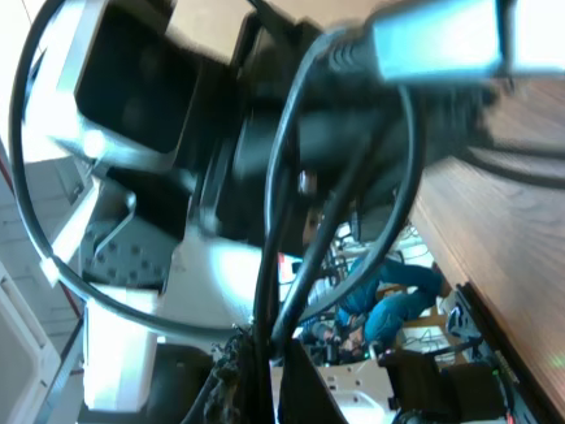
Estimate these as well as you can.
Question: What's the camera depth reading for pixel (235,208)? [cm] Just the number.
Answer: 16.2

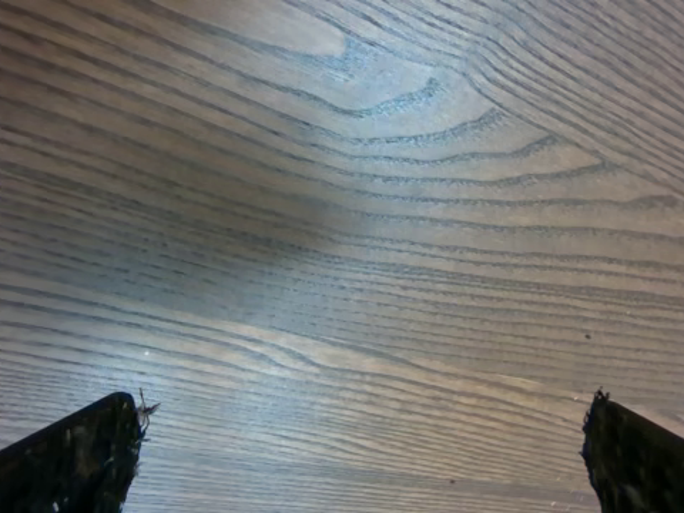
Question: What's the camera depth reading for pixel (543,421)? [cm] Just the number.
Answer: 26.5

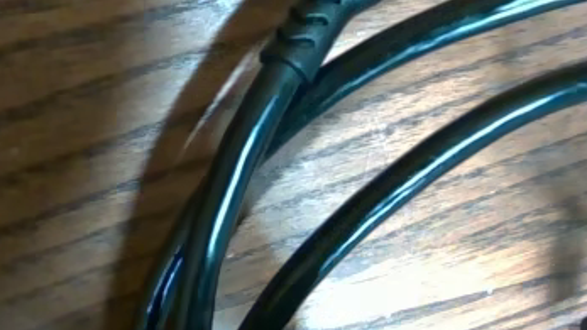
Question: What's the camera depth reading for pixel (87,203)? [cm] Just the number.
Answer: 7.8

